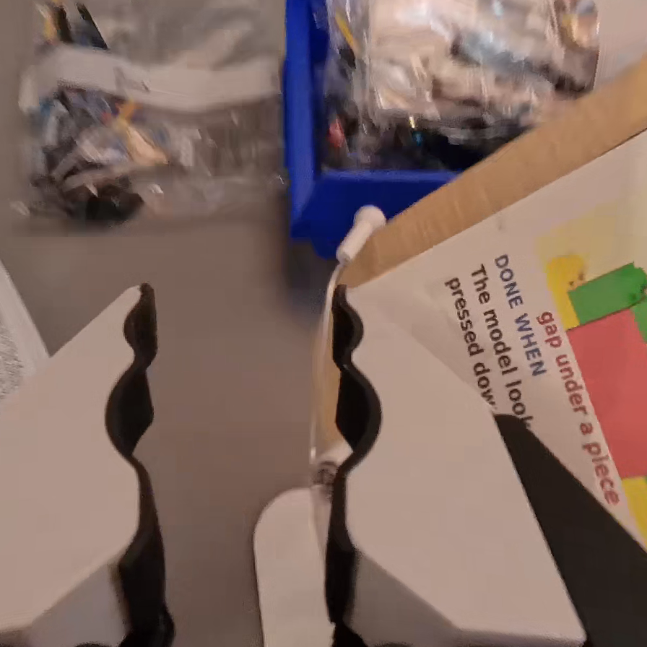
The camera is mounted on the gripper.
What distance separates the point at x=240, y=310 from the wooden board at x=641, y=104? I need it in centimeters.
Approximately 26.8 centimeters

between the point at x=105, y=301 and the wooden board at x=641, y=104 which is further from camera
The point at x=105, y=301

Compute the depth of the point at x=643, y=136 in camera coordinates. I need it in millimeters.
Approximately 148 millimeters

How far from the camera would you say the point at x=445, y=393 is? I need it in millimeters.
Approximately 100 millimeters

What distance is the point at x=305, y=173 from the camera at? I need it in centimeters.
Approximately 37.1 centimeters

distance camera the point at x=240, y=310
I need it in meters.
Approximately 0.382 meters

